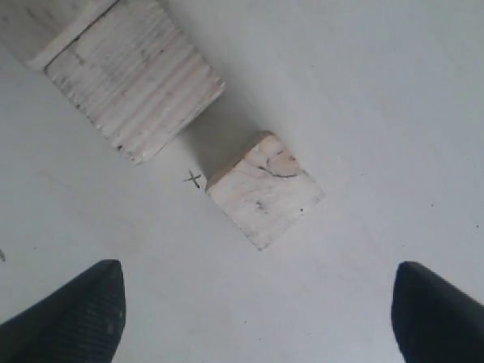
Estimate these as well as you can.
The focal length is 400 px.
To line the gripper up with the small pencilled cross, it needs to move three centimetres left.
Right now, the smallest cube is six centimetres from the gripper tips.
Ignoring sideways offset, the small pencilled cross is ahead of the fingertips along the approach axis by ten centimetres.
